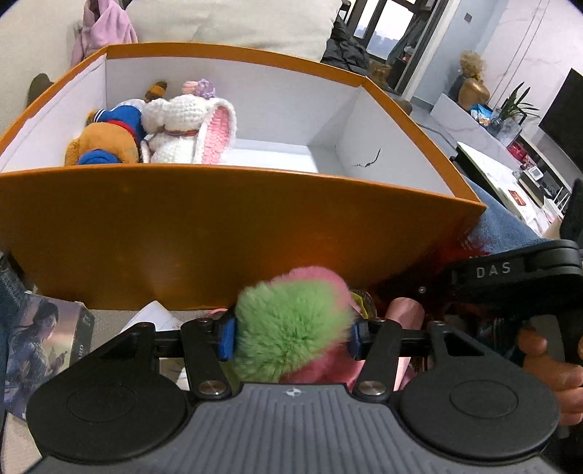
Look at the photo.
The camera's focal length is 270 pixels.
Judging by eye, pixel (x=317, y=59) is 44.8 cm from the camera.
The direct distance between pixel (x=259, y=376) and pixel (x=317, y=59) works out to 54.6 cm.
In camera coordinates, pixel (x=259, y=376) has a depth of 10.4 cm.
